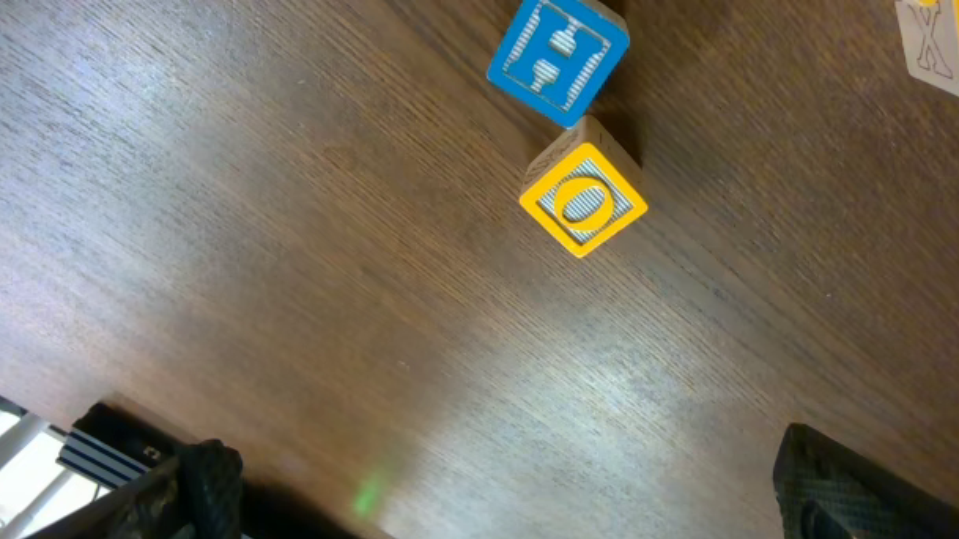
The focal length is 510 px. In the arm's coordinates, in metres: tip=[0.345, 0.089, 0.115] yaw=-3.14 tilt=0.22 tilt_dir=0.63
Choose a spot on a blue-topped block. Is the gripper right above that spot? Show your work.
Blue-topped block: pixel (566, 41)
Going straight down, the gripper lands at: (539, 234)
Gap right in the image: about 0.004 m
Gap up in the image: about 0.059 m
Image right, in the arm's axes = (cos(yaw), sin(yaw)) = (cos(-3.14), sin(-3.14)) = (-1.000, -0.002)
Image up, in the arm's axes = (-sin(yaw), cos(yaw)) = (0.002, -1.000)
Move = gap right * image right + gap up * image up = 0.004 * (-1.000, -0.002) + 0.059 * (0.002, -1.000) = (-0.004, -0.059) m
Goal = tip + move = (0.345, 0.089) + (-0.004, -0.059) = (0.341, 0.030) m
Distance to move = sqrt((-0.004)^2 + (-0.059)^2) = 0.059 m
Lined up (within 0.02 m)? 0.059 >= 0.02, so no
